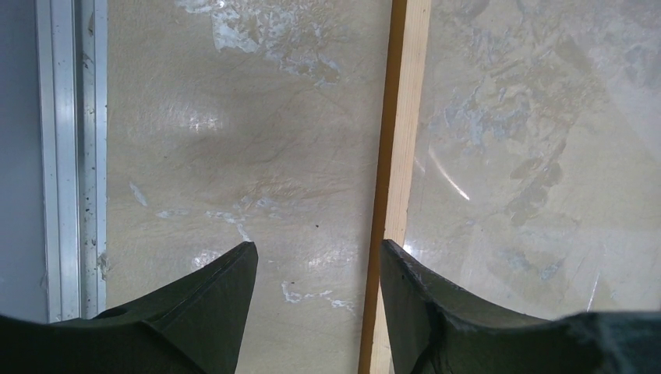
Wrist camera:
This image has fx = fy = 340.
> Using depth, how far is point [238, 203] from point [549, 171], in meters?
0.229 m
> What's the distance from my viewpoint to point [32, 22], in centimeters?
16.8 cm
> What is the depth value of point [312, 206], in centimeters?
21.1 cm
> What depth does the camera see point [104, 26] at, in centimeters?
16.4 cm
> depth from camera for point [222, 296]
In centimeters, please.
10.0 cm
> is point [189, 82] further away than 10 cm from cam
yep
